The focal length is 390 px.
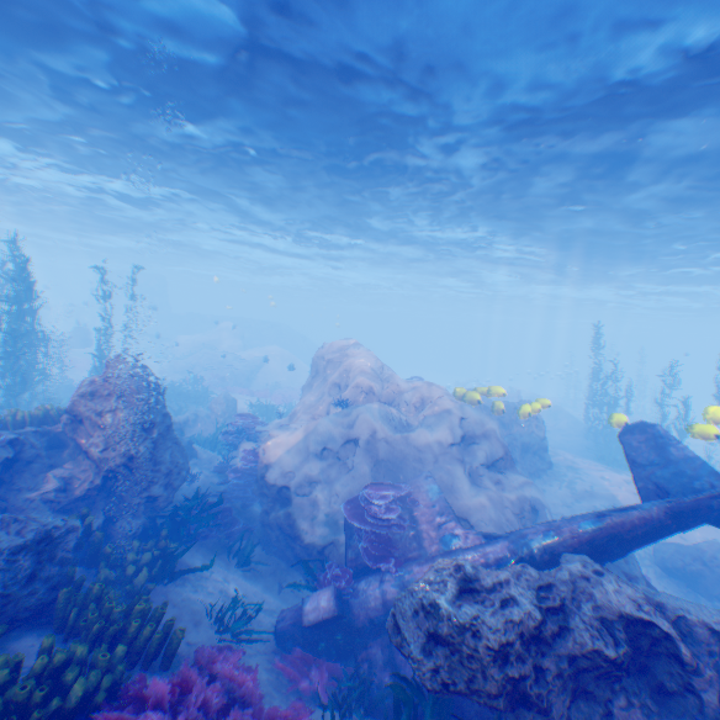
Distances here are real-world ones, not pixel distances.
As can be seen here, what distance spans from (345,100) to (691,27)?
8144 mm

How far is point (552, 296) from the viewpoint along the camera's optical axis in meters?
45.7

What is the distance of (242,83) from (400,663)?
1475cm

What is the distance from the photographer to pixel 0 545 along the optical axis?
6.03m

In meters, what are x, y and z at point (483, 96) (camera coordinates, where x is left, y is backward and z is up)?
(-3.42, -10.82, 7.26)

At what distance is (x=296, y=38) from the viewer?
944 cm

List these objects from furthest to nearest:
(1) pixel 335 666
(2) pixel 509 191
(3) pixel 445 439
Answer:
(2) pixel 509 191, (3) pixel 445 439, (1) pixel 335 666

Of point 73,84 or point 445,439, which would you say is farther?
point 73,84

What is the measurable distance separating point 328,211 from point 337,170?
5790 mm

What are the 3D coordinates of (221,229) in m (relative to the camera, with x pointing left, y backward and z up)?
(10.39, -29.78, 9.77)

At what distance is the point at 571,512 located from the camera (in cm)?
1482

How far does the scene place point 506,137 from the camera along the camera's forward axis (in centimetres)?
1275

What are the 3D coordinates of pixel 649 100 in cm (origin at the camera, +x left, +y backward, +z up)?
(-758, -1022, 681)

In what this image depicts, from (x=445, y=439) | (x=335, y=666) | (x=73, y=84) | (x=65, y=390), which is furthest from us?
(x=65, y=390)

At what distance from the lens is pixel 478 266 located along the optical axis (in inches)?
1315

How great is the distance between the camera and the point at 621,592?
5.52m

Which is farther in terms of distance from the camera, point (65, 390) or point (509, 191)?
point (65, 390)

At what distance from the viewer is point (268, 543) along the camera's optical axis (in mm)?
11633

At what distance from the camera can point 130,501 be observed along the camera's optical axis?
9592 mm

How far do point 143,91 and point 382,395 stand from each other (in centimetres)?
1265

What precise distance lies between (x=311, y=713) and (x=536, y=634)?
14.0ft

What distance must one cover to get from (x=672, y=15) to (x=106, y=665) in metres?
14.6
